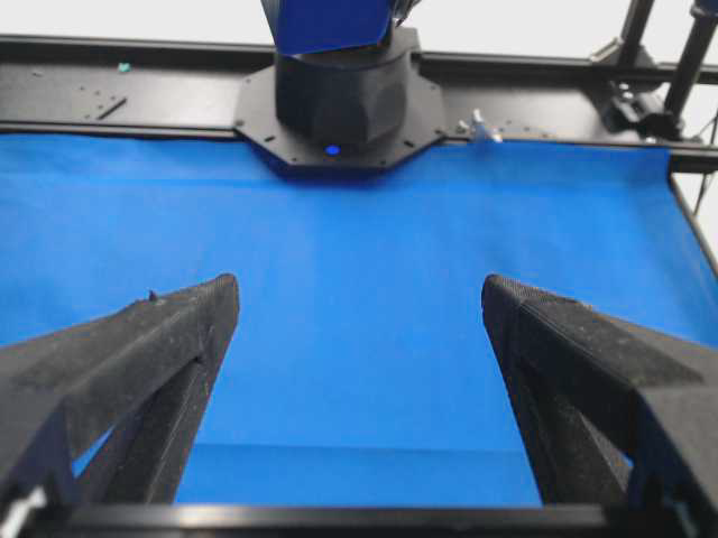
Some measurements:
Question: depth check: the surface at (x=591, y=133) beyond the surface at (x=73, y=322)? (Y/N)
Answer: Y

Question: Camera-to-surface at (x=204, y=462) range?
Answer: 17.8 inches

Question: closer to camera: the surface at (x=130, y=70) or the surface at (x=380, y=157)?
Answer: The surface at (x=380, y=157)

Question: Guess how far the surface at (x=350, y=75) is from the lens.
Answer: 24.0 inches

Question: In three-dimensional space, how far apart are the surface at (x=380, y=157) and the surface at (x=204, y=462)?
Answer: 12.4 inches

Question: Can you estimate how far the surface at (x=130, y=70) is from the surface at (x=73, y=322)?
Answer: 14.1 inches

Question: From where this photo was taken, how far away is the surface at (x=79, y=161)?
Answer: 25.6 inches

